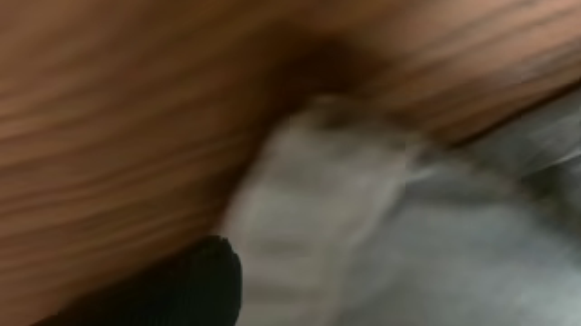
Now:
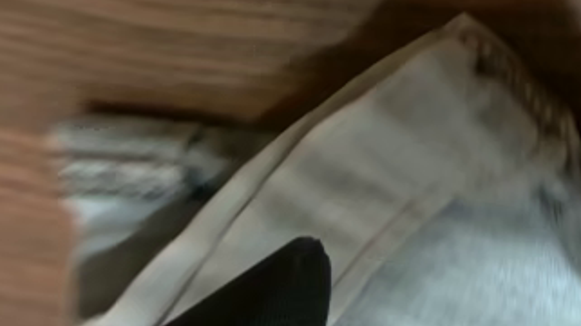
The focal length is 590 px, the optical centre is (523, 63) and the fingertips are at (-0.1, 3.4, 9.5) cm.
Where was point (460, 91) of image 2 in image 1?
[320, 146]
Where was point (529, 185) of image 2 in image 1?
[400, 186]
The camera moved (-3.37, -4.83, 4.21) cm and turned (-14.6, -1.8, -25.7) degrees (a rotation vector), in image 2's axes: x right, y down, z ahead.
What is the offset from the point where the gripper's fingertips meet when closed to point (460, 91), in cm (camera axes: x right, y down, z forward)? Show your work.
In image 1: (320, 146)
Lens distortion: small
With the camera's turn undone = (320, 146) rotated by (14.6, 1.8, 25.7) degrees = (355, -93)
Parallax in y = -93 - 91 = -184 px
Pixels from centre = -93 - 63 = -156 px
Depth = (focal length × move down - pixels from centre × move ahead) / parallax = (590 × (-4.83) - (-156) × 4.21) / (-184) = (-2849.7 - (-656.76)) / (-184) = -2192.94 / (-184) = 11.9 cm
Right of the camera = (x - centre x) × depth / focal length = (460 - 523) × 11.9 / 590 = -1.3 cm
Down from the camera = (y - centre y) × depth / focal length = (91 - 63) × 11.9 / 590 = 0.6 cm
Offset = (right, down, depth) - fingertips = (-1.3, 0.6, 11.9) - (-0.1, 3.4, 9.5) = (-1.2, -2.8, 2.4) cm
Between the fingers? no
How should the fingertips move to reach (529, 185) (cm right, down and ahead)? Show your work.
In image 1: (400, 186)
Lens distortion: small
With the camera's turn undone = (400, 186) rotated by (14.6, 1.8, 25.7) degrees = (412, -22)
Parallax in y = -22 - 185 = -207 px
Pixels from centre = -22 - 63 = -85 px
Depth = (focal length × move down - pixels from centre × move ahead) / parallax = (590 × (-4.83) - (-85) × 4.21) / (-207) = (-2849.7 - (-357.85)) / (-207) = -2491.85 / (-207) = 12.0 cm
Right of the camera = (x - centre x) × depth / focal length = (529 - 523) × 12.0 / 590 = 0.1 cm
Down from the camera = (y - centre y) × depth / focal length = (185 - 63) × 12.0 / 590 = 2.5 cm
Offset = (right, down, depth) - fingertips = (0.1, 2.5, 12.0) - (-0.1, 3.4, 9.5) = (0.2, -0.9, 2.5) cm
Between the fingers? no
